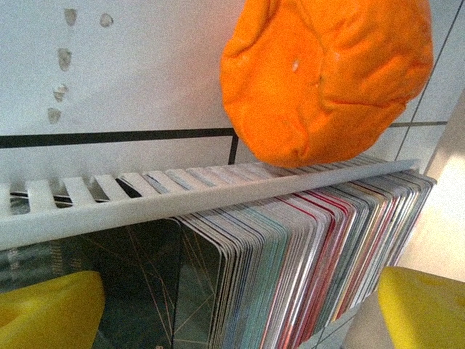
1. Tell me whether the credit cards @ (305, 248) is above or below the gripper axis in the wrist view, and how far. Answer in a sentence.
The tool-frame vertical offset from the gripper line to the credit cards @ (305, 248) comes out to 3 mm up.
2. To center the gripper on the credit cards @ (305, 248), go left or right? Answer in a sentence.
To bring the tool in line with the credit cards @ (305, 248), nudge it right.
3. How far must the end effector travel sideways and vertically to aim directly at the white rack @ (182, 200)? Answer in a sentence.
Before approaching the white rack @ (182, 200), the arm must first move 16 mm to the left and 30 mm up.
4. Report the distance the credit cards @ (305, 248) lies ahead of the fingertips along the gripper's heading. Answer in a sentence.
Along where the gripper points, the separation between its tips and the credit cards @ (305, 248) is 14 mm.
